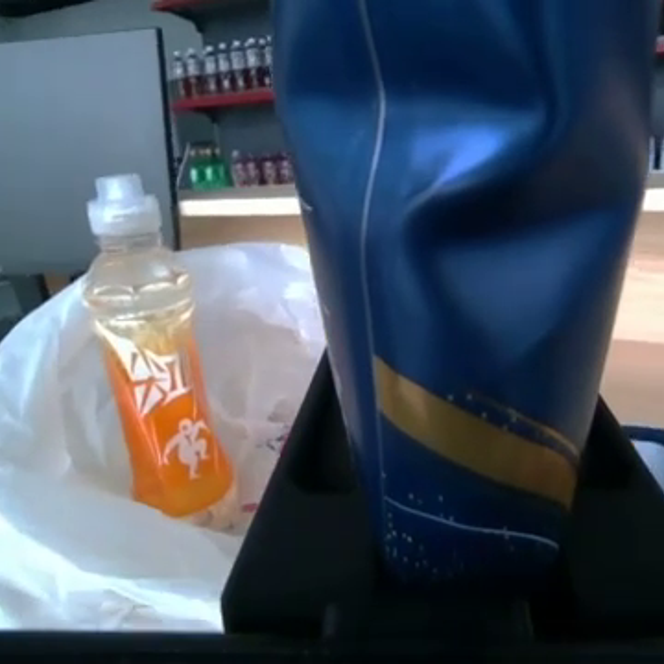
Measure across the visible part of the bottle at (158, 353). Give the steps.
Real span ≈ 5.2 cm
Edges: (106, 365), (194, 345)
Apparent span = √((194 − 106)² + (365 − 345)²) = 90 px
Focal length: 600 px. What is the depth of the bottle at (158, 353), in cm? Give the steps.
Distance from the camera = focal length × real span / apparent span = 600 × 5.2 / 90 = 34.7 cm
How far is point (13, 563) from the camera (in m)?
0.27
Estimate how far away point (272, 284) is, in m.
0.47
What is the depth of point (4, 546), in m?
0.27
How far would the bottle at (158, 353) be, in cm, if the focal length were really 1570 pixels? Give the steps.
Distance from the camera = focal length × real span / apparent span = 1570 × 5.2 / 90 = 90.7 cm
